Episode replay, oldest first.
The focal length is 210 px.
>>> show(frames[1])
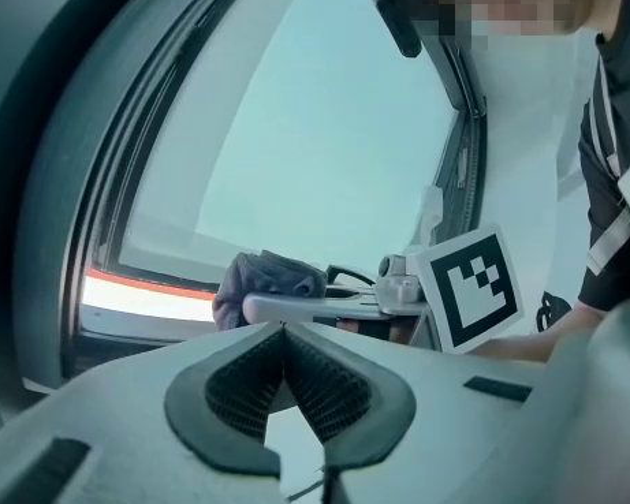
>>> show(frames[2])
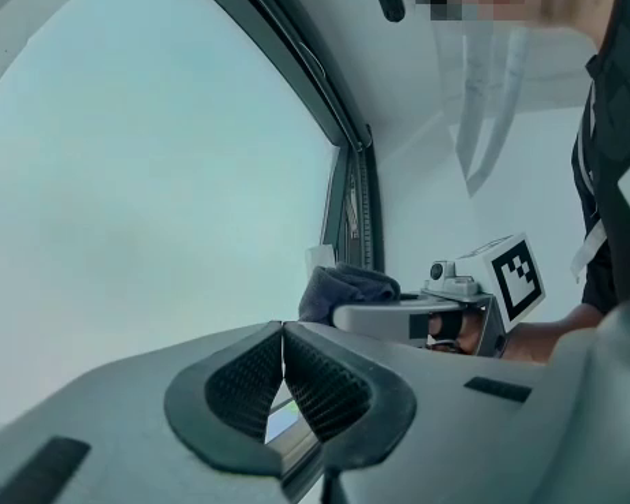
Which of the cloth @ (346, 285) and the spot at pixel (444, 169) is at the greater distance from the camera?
spot at pixel (444, 169)
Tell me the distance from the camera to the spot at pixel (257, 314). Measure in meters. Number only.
0.409
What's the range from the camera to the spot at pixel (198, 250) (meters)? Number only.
0.274
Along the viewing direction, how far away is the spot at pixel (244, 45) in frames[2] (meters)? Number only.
0.263
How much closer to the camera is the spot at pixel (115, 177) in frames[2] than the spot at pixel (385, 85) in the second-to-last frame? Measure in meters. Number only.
0.221
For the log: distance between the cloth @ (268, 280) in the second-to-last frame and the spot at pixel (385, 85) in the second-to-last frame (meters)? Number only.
0.497
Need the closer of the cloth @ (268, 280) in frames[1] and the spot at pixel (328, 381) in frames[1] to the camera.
spot at pixel (328, 381) in frames[1]
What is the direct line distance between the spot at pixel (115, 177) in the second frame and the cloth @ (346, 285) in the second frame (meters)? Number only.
0.270
